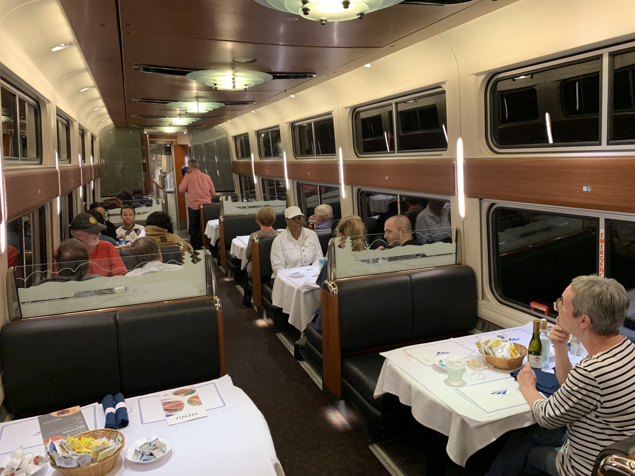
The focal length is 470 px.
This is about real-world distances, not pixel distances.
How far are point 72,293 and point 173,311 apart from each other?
54cm

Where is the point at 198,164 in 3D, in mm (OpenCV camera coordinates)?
(-3072, -1914, 12250)

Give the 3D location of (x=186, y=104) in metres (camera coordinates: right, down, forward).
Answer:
(-1.81, -1.84, 6.55)

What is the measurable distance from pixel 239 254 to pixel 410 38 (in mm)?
3558

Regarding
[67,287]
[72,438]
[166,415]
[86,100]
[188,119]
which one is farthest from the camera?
[188,119]

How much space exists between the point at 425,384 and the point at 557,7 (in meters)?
2.12

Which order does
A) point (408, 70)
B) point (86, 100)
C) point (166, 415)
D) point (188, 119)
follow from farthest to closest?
point (188, 119)
point (86, 100)
point (408, 70)
point (166, 415)

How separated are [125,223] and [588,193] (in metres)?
5.21

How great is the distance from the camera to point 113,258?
2.60 metres

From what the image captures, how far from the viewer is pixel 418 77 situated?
3.99 meters

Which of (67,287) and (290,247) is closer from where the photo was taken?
(67,287)

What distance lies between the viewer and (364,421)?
297 cm

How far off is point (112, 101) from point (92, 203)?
55.8 inches

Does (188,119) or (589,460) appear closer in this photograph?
(589,460)

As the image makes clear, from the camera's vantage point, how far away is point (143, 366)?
255cm

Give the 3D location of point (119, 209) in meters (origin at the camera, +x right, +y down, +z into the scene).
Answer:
(-3.02, -0.44, 7.23)

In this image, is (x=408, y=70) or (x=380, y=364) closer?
(x=380, y=364)

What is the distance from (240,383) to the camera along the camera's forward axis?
383cm

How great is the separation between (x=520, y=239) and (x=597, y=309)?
168 cm

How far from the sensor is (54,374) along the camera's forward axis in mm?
2426

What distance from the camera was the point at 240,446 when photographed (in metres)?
1.70

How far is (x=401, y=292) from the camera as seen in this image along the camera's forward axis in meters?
3.29

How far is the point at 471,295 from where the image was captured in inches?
139
